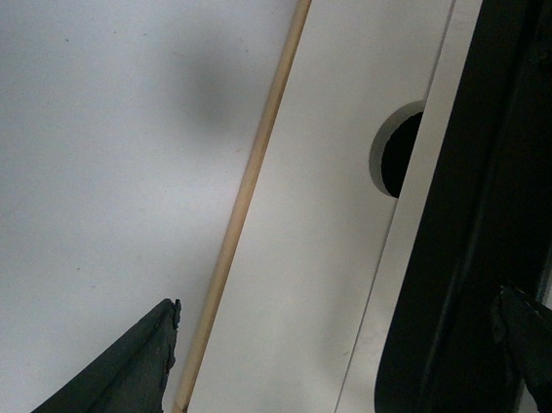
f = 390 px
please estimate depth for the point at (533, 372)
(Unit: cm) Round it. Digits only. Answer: 8
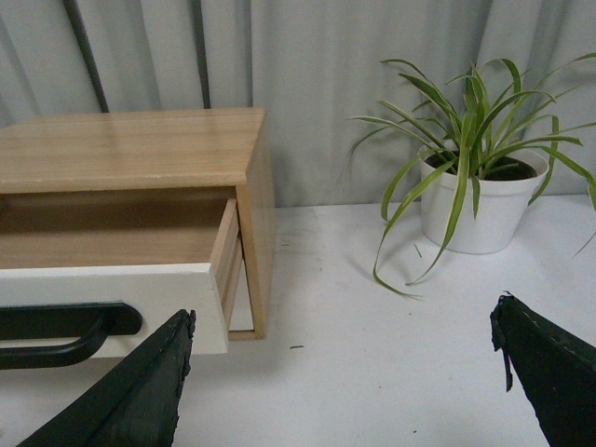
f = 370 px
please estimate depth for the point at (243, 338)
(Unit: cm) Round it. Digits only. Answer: 42
